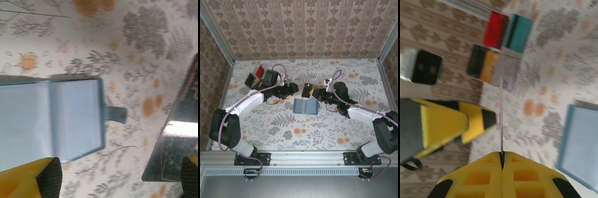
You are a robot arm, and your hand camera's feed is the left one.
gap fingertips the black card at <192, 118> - 6.0 centimetres.
